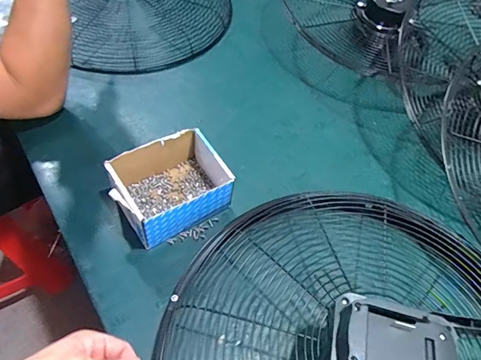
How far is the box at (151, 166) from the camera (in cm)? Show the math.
Edge pixels: (122, 212), (221, 158)
Physical size ≈ 15.2 cm
Size in pixels = √((221 - 122)² + (212 - 158)²) = 113 px
Focal length ≈ 380 px
Distance from the camera = focal length · physical size / size in pixels = 380 · 15.2 / 113 = 51.1 cm
